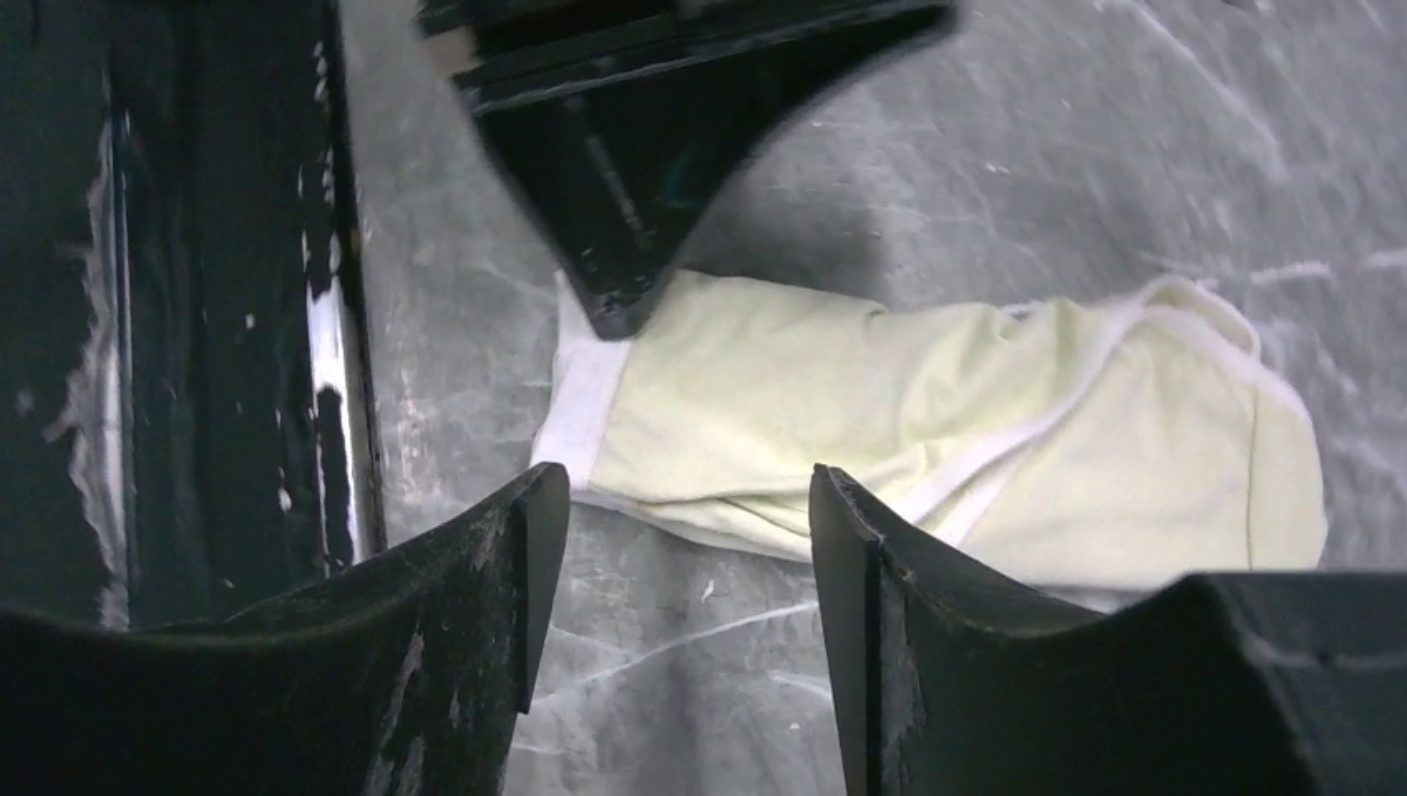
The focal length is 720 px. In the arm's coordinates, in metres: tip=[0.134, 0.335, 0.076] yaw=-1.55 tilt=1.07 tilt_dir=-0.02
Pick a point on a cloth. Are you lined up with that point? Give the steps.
Cloth: at (1077, 435)
Where the gripper would land, going straight down: (684, 498)
Error right in the image ~ 0.117 m
Error up in the image ~ 0.019 m
Image right, in the arm's axes = (cos(yaw), sin(yaw)) = (cos(-1.55), sin(-1.55)) = (0.021, -1.000)
Image up, in the arm's axes = (-sin(yaw), cos(yaw)) = (1.000, 0.021)
Move = error right * image right + error up * image up = 0.117 * (0.021, -1.000) + 0.019 * (1.000, 0.021) = (0.021, -0.117) m
Target = tip + move = (0.134, 0.335) + (0.021, -0.117) = (0.155, 0.218) m
Distance to move = sqrt(0.021**2 + (-0.117)**2) = 0.119 m
Lined up (within 0.02 m)? 0.119 >= 0.02, so no
